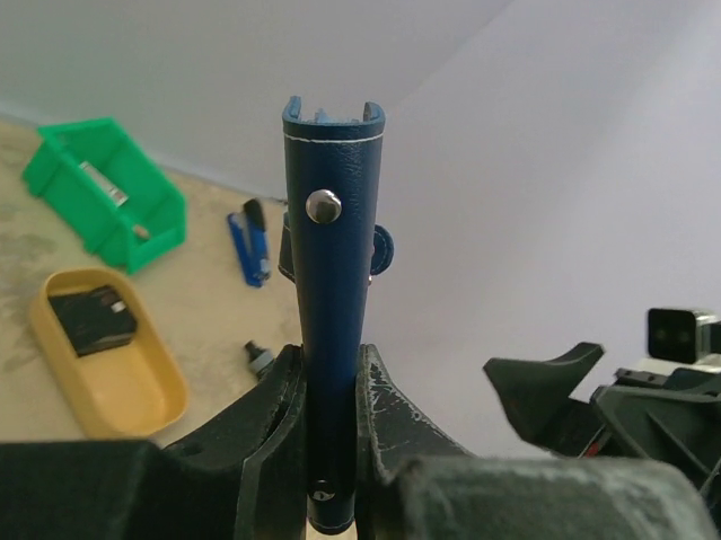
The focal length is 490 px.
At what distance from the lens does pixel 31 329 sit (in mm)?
473

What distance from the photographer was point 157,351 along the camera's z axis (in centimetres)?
53.3

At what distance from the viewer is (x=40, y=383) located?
451 millimetres

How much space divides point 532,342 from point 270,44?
0.598 meters

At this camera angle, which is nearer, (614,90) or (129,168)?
(129,168)

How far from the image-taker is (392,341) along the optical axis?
0.894 metres

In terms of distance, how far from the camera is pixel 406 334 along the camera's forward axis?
0.880 meters

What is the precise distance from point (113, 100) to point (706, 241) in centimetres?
84.2

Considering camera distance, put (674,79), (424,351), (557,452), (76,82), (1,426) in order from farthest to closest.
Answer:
(424,351) → (674,79) → (76,82) → (1,426) → (557,452)

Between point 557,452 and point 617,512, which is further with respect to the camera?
point 557,452

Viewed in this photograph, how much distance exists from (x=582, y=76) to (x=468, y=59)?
0.675ft

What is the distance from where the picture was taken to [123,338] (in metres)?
0.526

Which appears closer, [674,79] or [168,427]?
[168,427]

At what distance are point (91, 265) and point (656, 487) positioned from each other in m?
0.636

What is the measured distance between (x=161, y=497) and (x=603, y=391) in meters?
0.265

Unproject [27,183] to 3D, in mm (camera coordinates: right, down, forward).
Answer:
(-388, -101, 561)

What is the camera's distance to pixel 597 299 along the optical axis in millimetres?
712

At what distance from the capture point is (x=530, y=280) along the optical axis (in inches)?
30.26

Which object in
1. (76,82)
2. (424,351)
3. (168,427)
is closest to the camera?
(168,427)

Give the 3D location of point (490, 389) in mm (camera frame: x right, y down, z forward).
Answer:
(211, 194, 785)

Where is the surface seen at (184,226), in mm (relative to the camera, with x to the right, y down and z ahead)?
(-241, -60, 663)

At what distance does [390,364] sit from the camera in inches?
35.04

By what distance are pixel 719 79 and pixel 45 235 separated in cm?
89.3
